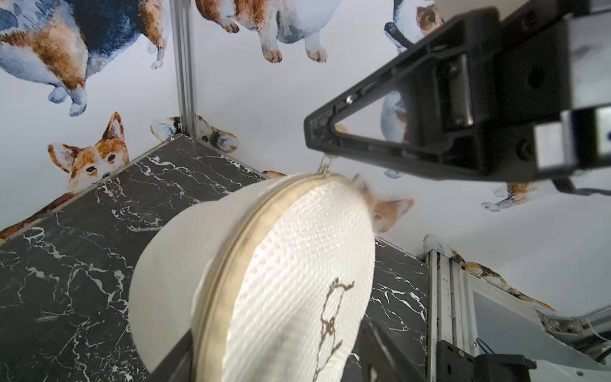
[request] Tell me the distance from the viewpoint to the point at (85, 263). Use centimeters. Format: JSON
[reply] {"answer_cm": 38.8}
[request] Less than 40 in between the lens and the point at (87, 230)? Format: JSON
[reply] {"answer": true}
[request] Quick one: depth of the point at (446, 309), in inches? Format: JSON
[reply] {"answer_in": 20.9}
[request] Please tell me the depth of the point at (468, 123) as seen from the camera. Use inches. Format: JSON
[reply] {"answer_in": 4.9}
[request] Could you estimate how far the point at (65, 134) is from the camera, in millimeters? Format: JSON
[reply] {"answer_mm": 423}
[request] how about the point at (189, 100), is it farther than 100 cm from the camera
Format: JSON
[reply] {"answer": false}
